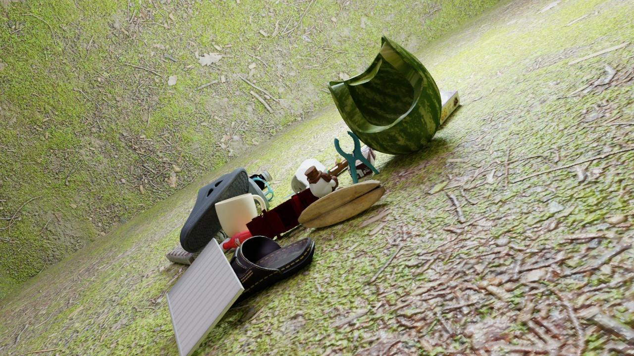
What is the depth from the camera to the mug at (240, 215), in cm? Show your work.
Edges: (219, 221), (265, 204)
Physical size across the view ≈ 12.4 cm
Size in the image = √((265 − 219)² + (221 − 204)²) = 49 px
Focal length ≈ 450 px
Depth = focal length × physical size / size in the image = 450 × 12.4 / 49 = 113.9 cm
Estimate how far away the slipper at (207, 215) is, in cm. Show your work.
Edges: (242, 167), (183, 248)
Physical size across the view ≈ 26.6 cm
Size in the image = √((242 − 183)² + (248 − 167)²) = 100 px
Depth = focal length × physical size / size in the image = 450 × 26.6 / 100 = 119.7 cm
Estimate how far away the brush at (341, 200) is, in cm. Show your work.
Edges: (300, 224), (383, 186)
Physical size across the view ≈ 17.6 cm
Size in the image = √((383 − 300)² + (224 − 186)²) = 91 px
Depth = focal length × physical size / size in the image = 450 × 17.6 / 91 = 87.0 cm
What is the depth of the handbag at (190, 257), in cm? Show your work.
Edges: (173, 262), (222, 229)
Physical size across the view ≈ 16.2 cm
Size in the image = √((222 − 173)² + (262 − 229)²) = 59 px
Depth = focal length × physical size / size in the image = 450 × 16.2 / 59 = 123.6 cm
